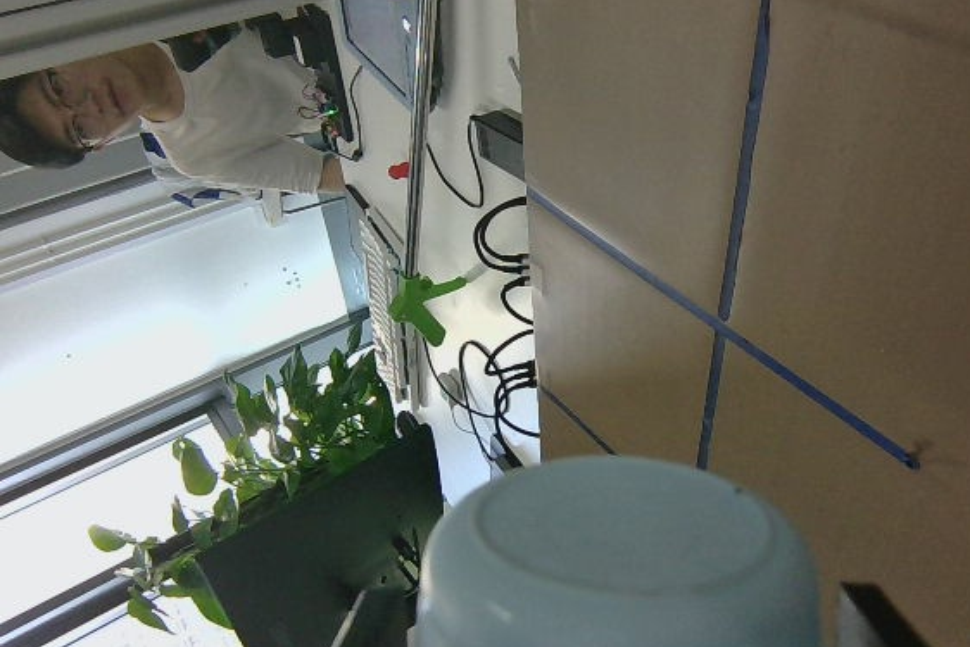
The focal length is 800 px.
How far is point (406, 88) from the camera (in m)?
0.921
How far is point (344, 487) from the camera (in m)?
1.007
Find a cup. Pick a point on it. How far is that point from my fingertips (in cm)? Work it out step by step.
Where the fingertips would meet: pixel (614, 613), depth ≈ 16.0 cm
Cup: pixel (620, 618), depth ≈ 10.2 cm
Ahead = object depth − fingertip depth = 10.2 − 16.0 = -5.8 cm
Right of the fingertips ≈ -0.4 cm
Down from the fingertips ≈ -2.0 cm
Total distance = √(ahead² + right² + down²) = √((-5.8)² + (-0.4)² + (-2.0)²) = 6.1 cm
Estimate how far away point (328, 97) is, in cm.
121.7
